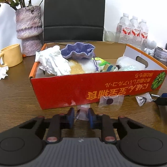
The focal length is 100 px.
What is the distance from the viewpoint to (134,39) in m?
0.464

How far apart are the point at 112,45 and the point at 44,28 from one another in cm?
29.4

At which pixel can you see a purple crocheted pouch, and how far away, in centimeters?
(78, 50), 19.3 centimeters

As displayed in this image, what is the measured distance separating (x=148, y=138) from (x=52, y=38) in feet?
1.442

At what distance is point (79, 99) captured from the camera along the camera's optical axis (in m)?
0.174

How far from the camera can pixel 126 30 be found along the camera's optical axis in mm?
428

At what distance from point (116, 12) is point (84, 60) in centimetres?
42.7

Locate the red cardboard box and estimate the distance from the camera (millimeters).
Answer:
(69,89), 152 millimeters

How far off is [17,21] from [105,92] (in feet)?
1.503

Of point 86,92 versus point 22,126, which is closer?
point 22,126

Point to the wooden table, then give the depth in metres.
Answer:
(9, 103), 0.174 metres

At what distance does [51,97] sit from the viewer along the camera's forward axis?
15.6 cm

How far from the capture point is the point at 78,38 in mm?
393

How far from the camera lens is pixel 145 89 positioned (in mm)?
210

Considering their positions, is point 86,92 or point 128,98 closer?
point 86,92

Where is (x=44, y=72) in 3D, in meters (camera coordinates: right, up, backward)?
(-0.072, 0.020, -0.171)

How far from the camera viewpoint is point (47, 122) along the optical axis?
8.8cm

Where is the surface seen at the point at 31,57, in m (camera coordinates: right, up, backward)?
(-0.240, 0.123, -0.400)

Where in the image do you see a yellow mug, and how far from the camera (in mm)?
(10, 55), 299 mm

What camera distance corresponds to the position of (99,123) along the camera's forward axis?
0.303ft

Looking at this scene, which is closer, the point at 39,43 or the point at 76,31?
the point at 76,31

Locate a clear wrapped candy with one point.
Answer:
[82,112]
